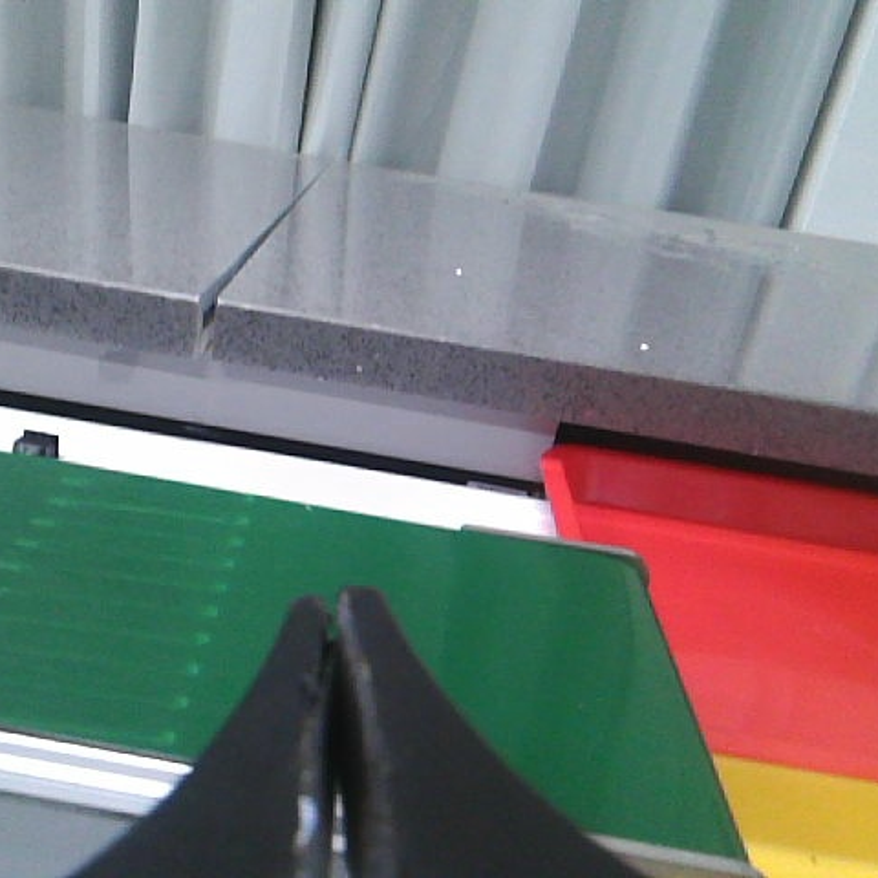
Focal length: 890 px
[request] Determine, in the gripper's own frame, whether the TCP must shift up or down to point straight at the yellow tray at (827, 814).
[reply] down
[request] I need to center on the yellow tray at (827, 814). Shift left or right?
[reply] right
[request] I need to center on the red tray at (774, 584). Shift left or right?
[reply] right
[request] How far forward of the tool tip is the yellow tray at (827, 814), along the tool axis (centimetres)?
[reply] 15.2 centimetres
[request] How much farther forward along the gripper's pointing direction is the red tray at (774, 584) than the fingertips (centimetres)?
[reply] 32.8 centimetres
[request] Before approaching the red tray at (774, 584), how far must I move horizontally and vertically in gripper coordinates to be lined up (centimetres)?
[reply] right: 24.2 centimetres and down: 18.6 centimetres
